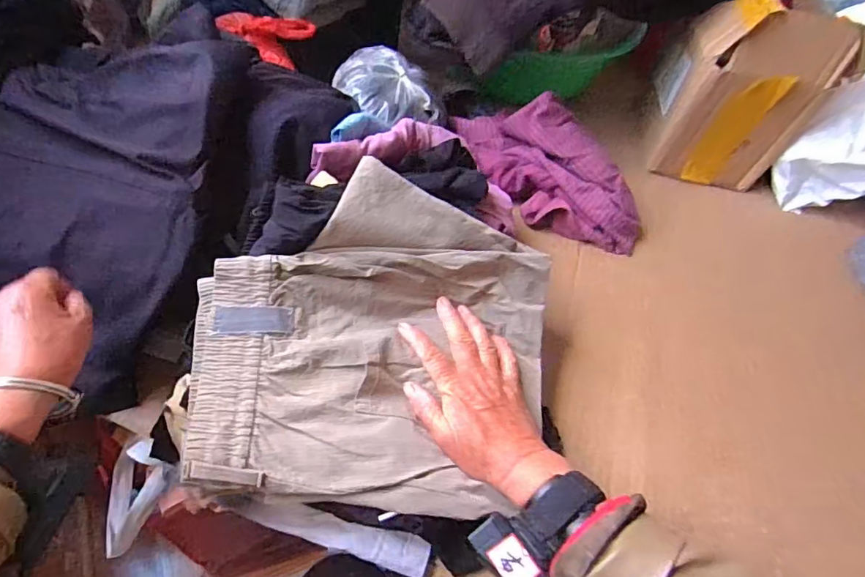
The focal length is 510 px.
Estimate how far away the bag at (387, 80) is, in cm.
66.1
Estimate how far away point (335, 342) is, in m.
0.383
